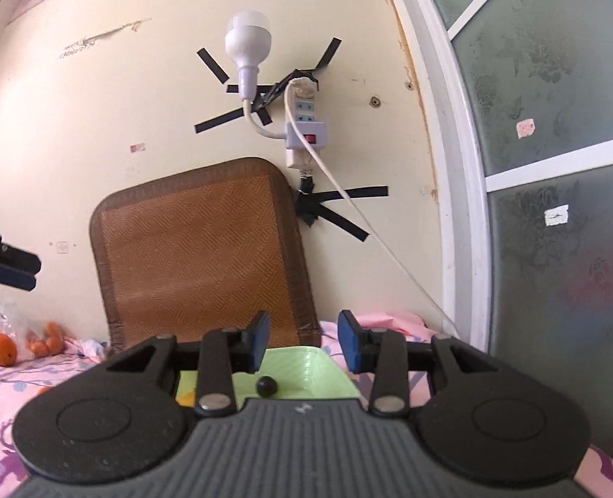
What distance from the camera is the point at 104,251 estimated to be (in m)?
0.449

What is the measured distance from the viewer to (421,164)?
510mm

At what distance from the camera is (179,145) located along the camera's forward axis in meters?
0.471

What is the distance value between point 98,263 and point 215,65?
17.31 inches

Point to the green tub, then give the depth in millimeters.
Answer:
(309, 369), 318 millimeters

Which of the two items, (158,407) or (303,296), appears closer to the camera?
(158,407)

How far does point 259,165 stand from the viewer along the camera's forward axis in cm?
46.7

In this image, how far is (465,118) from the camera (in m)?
0.387

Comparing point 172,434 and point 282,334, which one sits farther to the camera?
point 282,334

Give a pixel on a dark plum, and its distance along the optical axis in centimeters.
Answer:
(266, 385), 29.8 centimeters

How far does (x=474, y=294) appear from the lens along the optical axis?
0.420 metres

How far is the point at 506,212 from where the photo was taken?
34.5cm

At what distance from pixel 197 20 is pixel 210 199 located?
422 millimetres

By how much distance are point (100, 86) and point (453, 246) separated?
78.4cm

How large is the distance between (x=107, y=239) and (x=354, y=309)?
46.2 centimetres

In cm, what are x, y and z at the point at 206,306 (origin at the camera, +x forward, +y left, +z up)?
(45.4, 16.3, -9.3)

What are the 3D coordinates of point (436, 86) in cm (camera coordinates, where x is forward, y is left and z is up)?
(45.6, -24.7, 30.6)

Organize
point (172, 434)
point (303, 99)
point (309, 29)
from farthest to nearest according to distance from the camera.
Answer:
point (309, 29) > point (303, 99) > point (172, 434)

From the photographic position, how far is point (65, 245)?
0.451 m
